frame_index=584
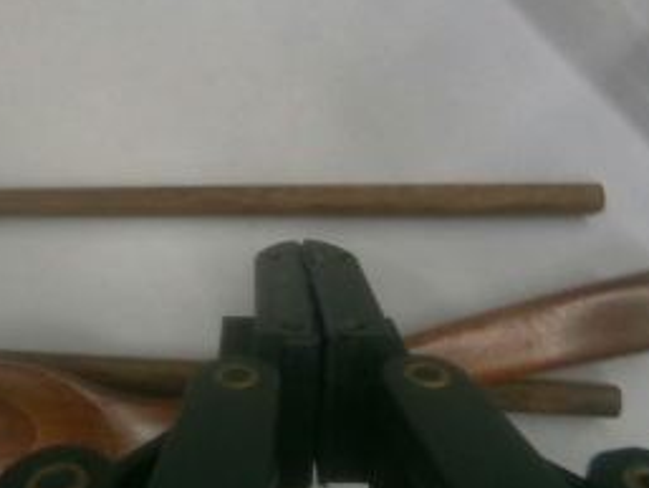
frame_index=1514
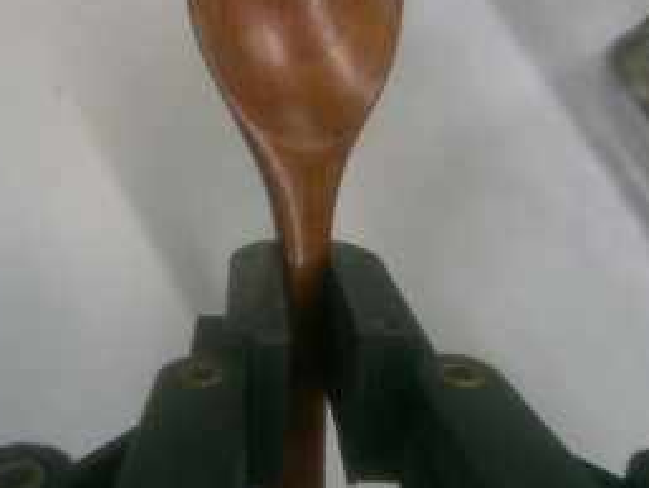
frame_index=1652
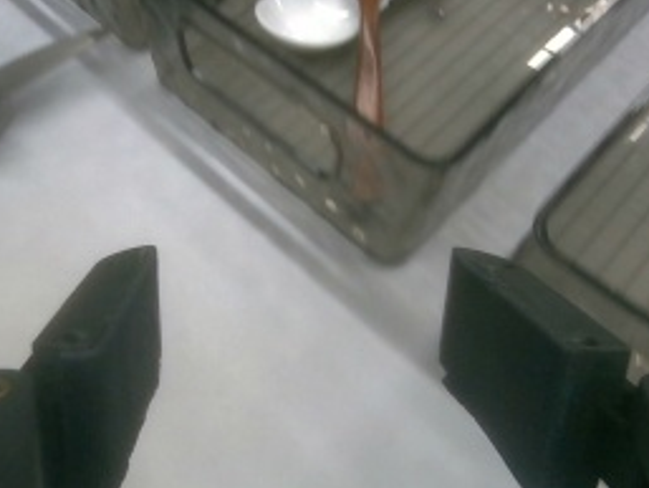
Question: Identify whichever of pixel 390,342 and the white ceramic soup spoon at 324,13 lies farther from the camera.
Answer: the white ceramic soup spoon at 324,13

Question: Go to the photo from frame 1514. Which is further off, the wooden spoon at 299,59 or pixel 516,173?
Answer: pixel 516,173

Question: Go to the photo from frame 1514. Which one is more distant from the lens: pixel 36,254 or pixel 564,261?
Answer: pixel 564,261

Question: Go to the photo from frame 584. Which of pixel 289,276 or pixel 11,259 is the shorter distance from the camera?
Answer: pixel 289,276

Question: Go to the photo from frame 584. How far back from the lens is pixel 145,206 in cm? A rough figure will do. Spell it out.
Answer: twelve centimetres

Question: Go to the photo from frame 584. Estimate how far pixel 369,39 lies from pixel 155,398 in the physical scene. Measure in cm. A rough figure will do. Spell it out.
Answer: ten centimetres

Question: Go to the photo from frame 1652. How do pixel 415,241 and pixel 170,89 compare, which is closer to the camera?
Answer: pixel 415,241

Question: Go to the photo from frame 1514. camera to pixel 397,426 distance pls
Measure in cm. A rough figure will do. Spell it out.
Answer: seven centimetres

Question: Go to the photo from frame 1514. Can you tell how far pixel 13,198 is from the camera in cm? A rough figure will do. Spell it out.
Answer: fifteen centimetres

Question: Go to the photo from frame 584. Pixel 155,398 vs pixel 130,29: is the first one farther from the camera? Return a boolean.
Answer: false

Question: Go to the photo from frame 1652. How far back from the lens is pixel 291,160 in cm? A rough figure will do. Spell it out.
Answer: twenty-two centimetres

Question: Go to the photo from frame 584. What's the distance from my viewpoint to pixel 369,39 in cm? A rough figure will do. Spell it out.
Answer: fourteen centimetres

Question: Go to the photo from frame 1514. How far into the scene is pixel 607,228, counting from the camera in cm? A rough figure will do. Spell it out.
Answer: eighteen centimetres

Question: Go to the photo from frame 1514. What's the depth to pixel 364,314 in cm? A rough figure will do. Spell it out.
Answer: eight centimetres

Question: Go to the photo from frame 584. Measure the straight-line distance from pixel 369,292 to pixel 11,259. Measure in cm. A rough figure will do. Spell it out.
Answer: eight centimetres

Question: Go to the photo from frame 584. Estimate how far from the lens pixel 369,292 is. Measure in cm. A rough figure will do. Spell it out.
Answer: eight centimetres

